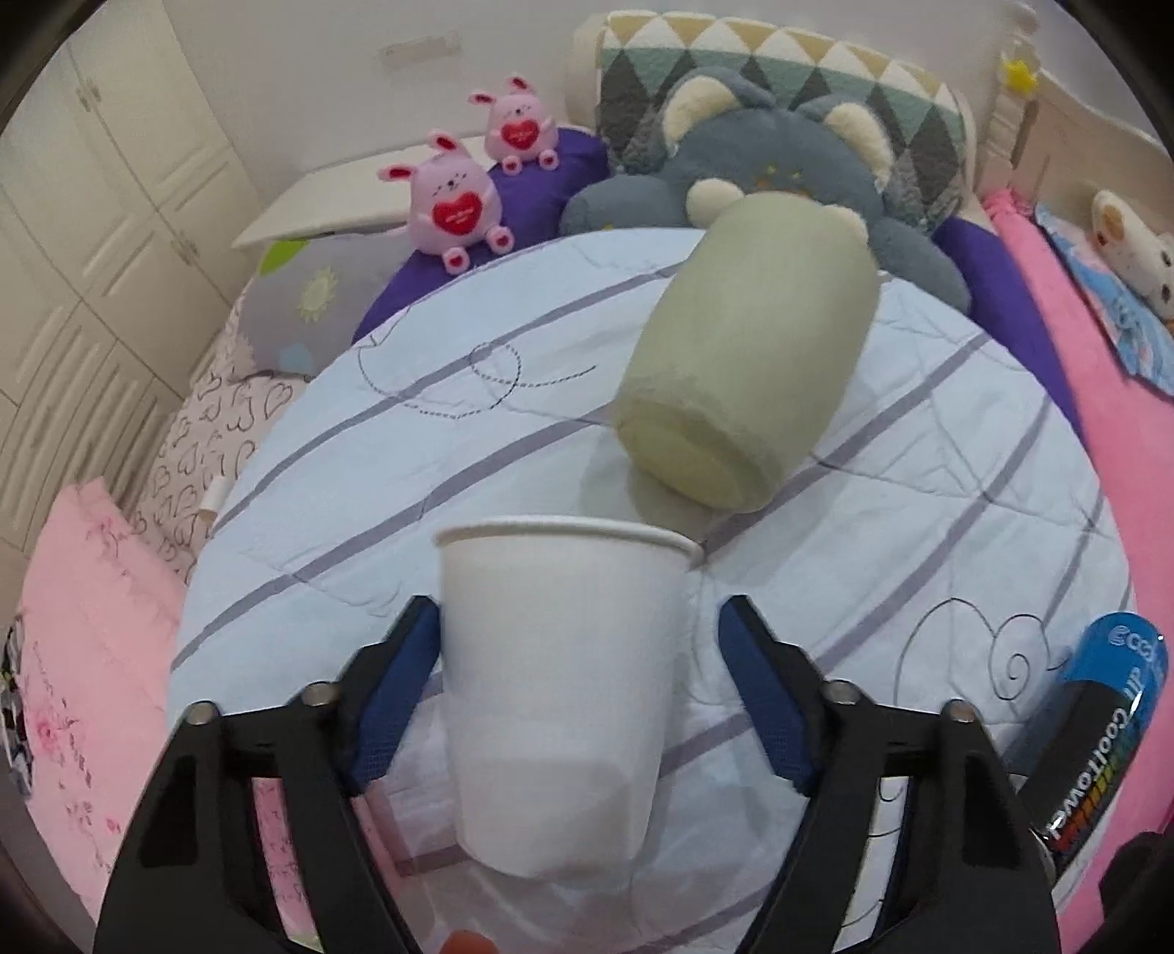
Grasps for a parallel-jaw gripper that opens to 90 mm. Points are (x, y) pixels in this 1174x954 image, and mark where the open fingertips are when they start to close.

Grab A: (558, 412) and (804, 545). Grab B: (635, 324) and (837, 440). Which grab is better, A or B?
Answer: B

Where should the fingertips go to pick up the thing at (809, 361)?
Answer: [[643, 294], [867, 400]]

